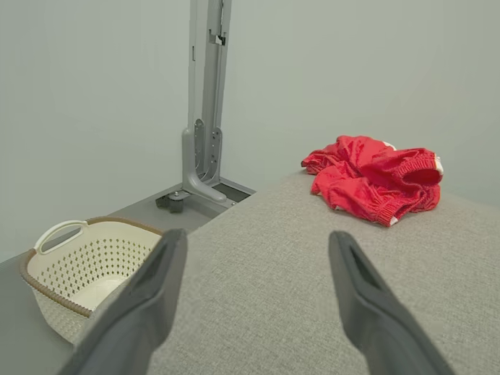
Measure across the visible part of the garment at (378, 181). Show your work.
True size ~ 20.0 cm
Endpoints: (302, 166), (439, 194)
Size in pixels = sqrt((439 - 302)**2 + (194 - 166)**2) = 140 px
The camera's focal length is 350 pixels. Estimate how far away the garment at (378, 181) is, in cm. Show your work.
Distance from the camera = focal length * true size / size in pixels = 350 * 20.0 / 140 = 50.0 cm
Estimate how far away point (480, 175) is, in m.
0.759
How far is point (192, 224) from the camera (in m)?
1.014
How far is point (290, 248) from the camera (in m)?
0.357
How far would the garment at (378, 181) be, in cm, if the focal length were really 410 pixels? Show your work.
Distance from the camera = focal length * true size / size in pixels = 410 * 20.0 / 140 = 58.6 cm
